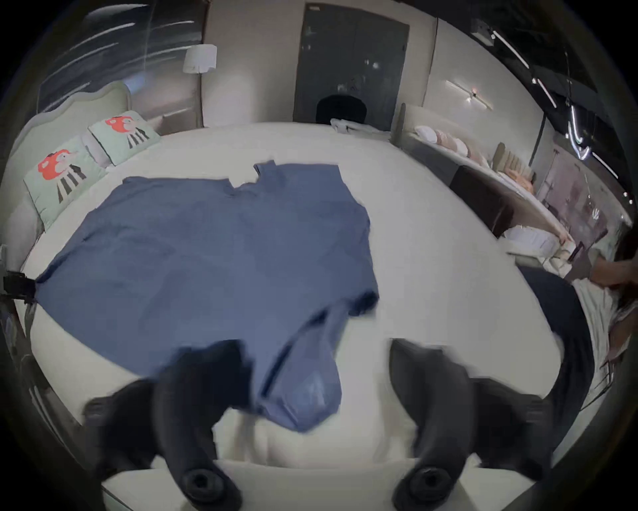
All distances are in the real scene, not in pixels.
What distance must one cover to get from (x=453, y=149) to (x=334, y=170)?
270.9 centimetres

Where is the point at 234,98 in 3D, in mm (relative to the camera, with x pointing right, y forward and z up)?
(-1166, 1820, 2165)

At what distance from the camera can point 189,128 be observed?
5.498 feet

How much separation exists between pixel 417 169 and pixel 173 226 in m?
0.713

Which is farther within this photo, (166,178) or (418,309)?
(166,178)

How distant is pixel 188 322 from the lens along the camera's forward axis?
0.457ft

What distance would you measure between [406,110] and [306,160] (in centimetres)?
264.7

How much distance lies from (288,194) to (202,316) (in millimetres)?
221

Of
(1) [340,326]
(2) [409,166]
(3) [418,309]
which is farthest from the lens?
(2) [409,166]

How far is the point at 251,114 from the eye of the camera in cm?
204.1

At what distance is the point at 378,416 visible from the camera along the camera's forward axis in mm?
109

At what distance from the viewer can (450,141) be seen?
1.887m

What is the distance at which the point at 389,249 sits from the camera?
0.799 feet

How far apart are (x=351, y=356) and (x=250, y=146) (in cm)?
63.3

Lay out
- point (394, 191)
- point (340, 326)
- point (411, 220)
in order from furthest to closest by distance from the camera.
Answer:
1. point (394, 191)
2. point (411, 220)
3. point (340, 326)

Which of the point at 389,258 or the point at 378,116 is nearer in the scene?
the point at 389,258

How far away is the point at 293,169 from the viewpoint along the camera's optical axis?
356 mm

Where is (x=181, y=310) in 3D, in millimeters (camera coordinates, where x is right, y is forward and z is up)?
(-131, 144, -52)

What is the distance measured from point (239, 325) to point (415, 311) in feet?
0.575

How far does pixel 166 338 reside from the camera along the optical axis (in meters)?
0.124

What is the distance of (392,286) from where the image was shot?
0.201 m

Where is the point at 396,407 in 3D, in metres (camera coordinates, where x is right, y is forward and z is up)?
(0.064, 0.115, -0.124)

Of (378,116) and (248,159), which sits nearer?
(248,159)
